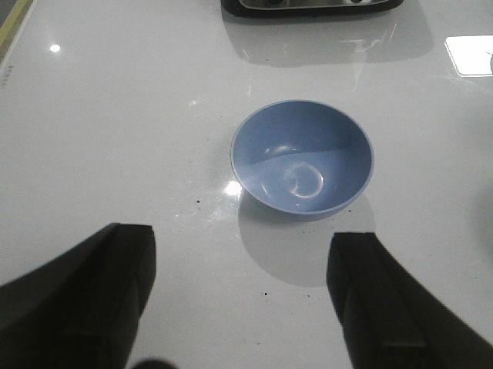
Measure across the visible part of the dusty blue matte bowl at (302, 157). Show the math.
True span ≈ 13.3 cm
Opposite edges: (234, 135), (368, 179)
Apparent span = sqrt((368 - 234)^2 + (179 - 135)^2) = 141 px
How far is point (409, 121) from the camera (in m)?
0.444
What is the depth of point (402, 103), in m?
0.460
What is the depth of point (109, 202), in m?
0.399
